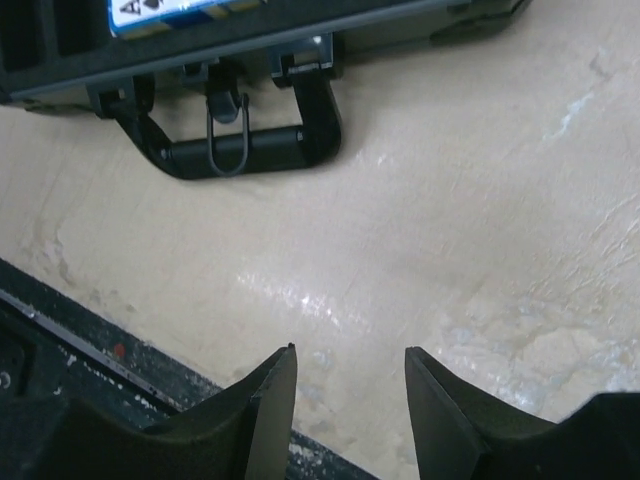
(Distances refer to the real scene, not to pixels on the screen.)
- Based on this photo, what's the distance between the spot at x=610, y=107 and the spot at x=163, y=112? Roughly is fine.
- ~27 cm
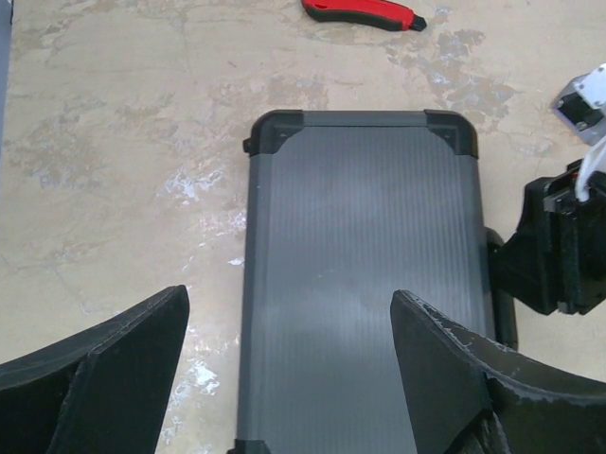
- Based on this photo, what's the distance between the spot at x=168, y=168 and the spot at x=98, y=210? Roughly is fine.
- ~9 cm
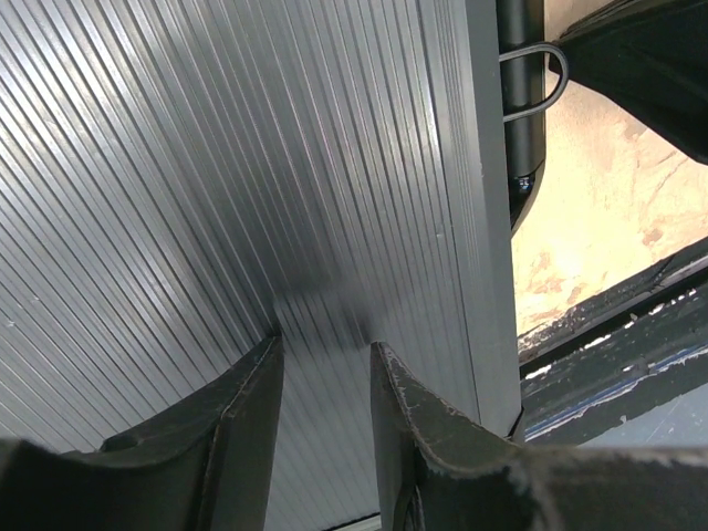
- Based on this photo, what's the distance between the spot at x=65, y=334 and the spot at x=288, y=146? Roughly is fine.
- ~8 cm
